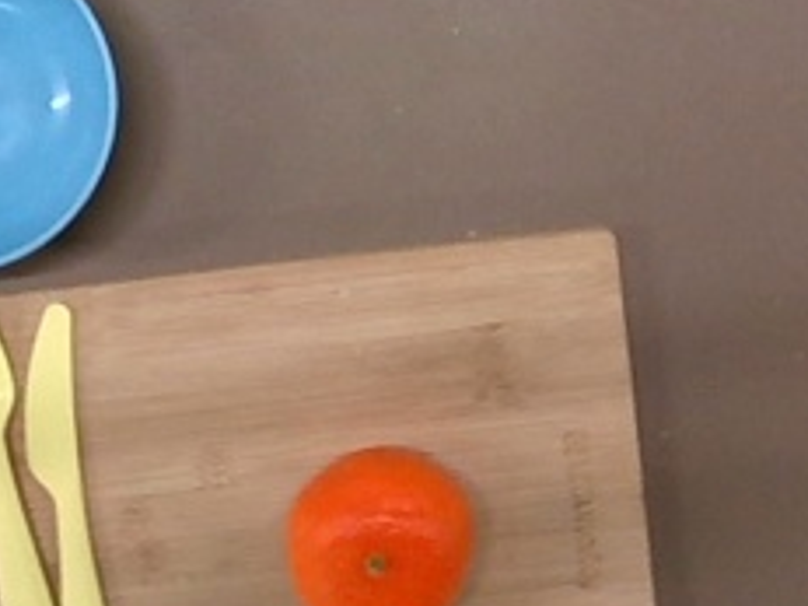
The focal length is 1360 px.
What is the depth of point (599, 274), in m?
0.570
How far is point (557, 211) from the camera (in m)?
0.582
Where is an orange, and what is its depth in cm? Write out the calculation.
Location: (379, 541)
Edges: (288, 544), (473, 544)
Size in pixels = 473 - 288 = 185 px
Physical size ≈ 7.2 cm
Distance from the camera = focal length · physical size / size in pixels = 1360 · 7.2 / 185 = 52.9 cm
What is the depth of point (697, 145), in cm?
58.3
